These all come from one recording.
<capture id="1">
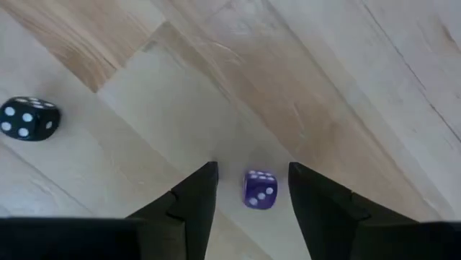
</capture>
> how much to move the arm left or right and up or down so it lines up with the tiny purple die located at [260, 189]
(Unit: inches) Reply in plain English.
I'd say 0.1 inches right and 0.2 inches down.
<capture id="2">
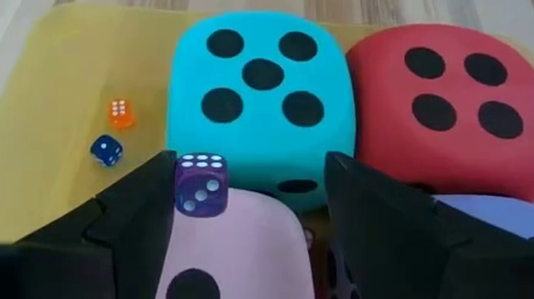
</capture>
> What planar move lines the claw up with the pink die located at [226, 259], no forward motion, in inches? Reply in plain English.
Translate 0.3 inches left and 1.5 inches down.
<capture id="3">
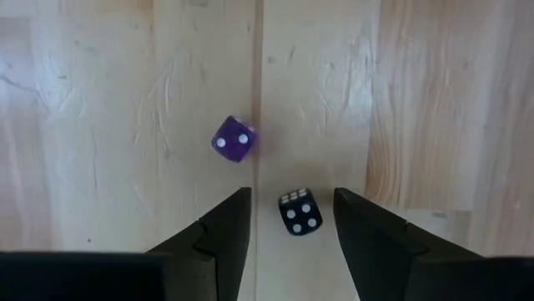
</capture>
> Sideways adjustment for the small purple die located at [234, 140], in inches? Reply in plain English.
Maybe 0.9 inches left.
